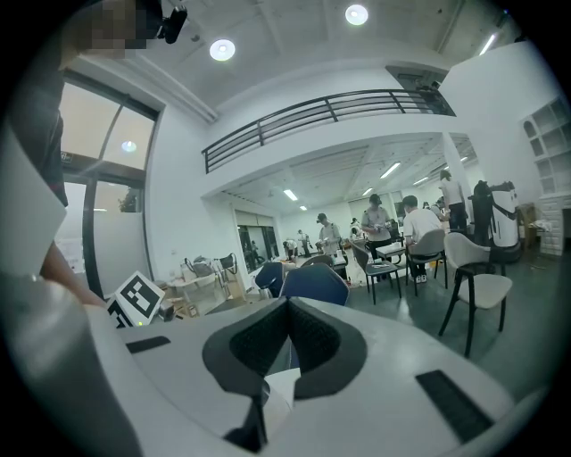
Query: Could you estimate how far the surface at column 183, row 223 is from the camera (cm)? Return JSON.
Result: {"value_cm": 237.8}
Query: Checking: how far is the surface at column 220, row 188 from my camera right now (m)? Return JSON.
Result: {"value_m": 2.895}
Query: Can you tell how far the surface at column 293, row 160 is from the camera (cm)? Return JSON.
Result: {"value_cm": 247.6}
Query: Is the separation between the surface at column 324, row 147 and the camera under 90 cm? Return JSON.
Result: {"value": false}
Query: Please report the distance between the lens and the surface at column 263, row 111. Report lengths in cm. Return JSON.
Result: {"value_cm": 273.4}
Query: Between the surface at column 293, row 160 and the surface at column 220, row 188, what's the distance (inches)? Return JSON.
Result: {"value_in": 69.4}
